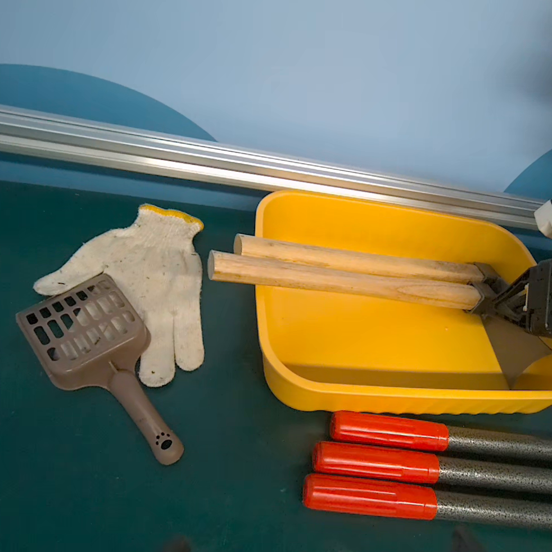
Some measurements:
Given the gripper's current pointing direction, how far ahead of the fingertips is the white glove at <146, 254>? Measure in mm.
325 mm
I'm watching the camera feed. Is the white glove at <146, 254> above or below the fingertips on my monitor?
above
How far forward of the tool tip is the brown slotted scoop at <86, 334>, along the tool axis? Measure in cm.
21.9 cm
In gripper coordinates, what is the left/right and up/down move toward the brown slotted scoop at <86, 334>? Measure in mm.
195 mm to the left, 62 mm down
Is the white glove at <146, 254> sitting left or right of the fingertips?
left
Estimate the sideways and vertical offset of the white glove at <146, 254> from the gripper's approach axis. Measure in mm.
181 mm to the left, 30 mm down
